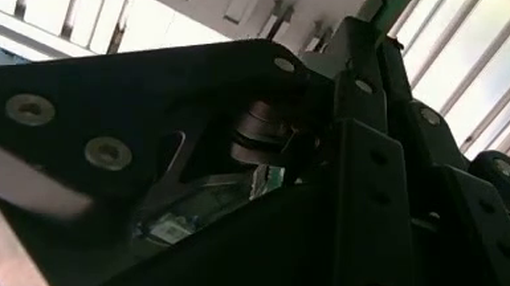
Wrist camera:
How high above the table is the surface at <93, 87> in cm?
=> 31.8 cm
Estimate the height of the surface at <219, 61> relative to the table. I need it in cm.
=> 29.5 cm
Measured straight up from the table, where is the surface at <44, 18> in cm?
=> 0.0 cm
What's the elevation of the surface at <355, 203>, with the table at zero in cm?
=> 32.8 cm
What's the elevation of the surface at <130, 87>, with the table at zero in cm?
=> 31.4 cm
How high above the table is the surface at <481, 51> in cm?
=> 0.0 cm
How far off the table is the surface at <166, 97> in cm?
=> 31.3 cm
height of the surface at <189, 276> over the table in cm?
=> 34.5 cm
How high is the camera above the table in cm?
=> 38.7 cm
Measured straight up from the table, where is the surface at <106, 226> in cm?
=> 33.8 cm
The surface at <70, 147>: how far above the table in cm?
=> 33.2 cm
